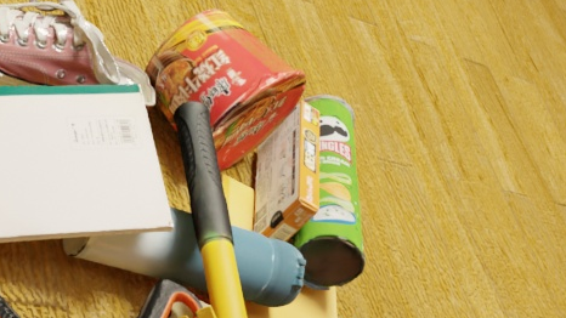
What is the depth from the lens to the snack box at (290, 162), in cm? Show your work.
Edges: (291, 110), (290, 239)
Physical size across the line of sight ≈ 12.7 cm
Size in pixels = √((291 - 290)² + (239 - 110)²) = 129 px
Focal length ≈ 1110 px
Distance from the camera = focal length × physical size / size in pixels = 1110 × 12.7 / 129 = 109.3 cm
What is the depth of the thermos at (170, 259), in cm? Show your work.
Edges: (66, 239), (295, 299)
Physical size across the line of sight ≈ 20.4 cm
Size in pixels = √((295 - 66)² + (299 - 239)²) = 237 px
Distance from the camera = focal length × physical size / size in pixels = 1110 × 20.4 / 237 = 95.5 cm
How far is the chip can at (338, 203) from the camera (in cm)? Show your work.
Edges: (318, 95), (332, 287)
Physical size across the line of sight ≈ 19.6 cm
Size in pixels = √((332 - 318)² + (287 - 95)²) = 193 px
Distance from the camera = focal length × physical size / size in pixels = 1110 × 19.6 / 193 = 112.7 cm
